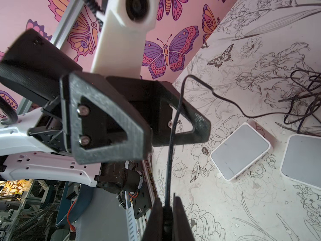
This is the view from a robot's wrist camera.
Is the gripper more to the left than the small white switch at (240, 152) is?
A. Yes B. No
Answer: A. Yes
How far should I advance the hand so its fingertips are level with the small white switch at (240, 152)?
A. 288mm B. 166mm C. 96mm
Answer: B. 166mm
